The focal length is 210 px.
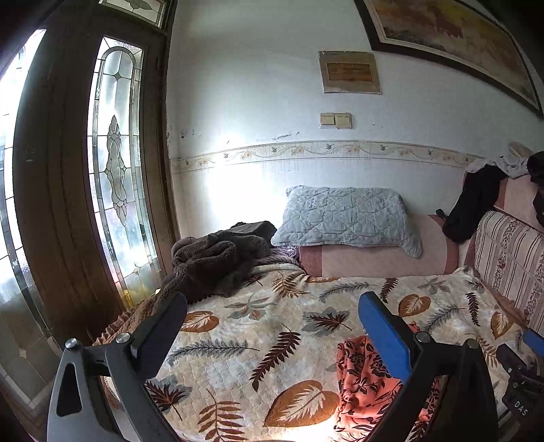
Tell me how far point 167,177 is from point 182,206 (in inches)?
9.62

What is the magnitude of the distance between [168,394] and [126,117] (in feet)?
4.105

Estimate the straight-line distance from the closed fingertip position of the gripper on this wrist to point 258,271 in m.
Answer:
0.743

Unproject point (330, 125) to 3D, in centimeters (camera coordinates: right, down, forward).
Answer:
(31.6, -57.7, 97.6)

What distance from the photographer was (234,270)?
0.814 m

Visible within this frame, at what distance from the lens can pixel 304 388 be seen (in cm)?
36.5

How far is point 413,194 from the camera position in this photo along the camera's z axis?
947mm

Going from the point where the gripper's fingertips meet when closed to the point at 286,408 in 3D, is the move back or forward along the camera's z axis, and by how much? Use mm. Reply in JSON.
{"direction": "forward", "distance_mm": 184}

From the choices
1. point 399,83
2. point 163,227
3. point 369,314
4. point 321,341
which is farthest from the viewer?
point 163,227

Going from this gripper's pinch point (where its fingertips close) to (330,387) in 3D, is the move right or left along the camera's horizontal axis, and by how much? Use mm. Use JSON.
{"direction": "right", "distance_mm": 132}

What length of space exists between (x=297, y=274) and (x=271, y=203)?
1.596 feet

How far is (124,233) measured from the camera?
913mm

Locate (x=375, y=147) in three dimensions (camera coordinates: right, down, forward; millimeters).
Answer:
(557, -463, 941)

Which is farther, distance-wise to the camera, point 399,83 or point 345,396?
point 399,83

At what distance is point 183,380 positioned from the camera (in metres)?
0.372

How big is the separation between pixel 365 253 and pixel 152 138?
4.343ft

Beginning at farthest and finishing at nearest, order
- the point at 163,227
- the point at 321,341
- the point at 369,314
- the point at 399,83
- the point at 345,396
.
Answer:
the point at 163,227
the point at 399,83
the point at 321,341
the point at 345,396
the point at 369,314

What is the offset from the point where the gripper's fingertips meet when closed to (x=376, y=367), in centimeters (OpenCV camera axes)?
(22.5, 24.9, 20.6)

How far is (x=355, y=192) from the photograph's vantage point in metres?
0.947

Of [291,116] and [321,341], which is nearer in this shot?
[321,341]

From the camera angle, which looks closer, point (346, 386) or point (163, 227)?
point (346, 386)

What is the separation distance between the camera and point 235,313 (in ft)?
2.093

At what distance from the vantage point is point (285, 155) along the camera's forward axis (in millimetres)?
1088

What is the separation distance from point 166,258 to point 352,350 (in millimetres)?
1224

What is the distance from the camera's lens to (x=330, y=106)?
0.939m

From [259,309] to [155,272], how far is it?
85.0 centimetres

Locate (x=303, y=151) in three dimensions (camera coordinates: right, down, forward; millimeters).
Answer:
(173, -445, 1058)
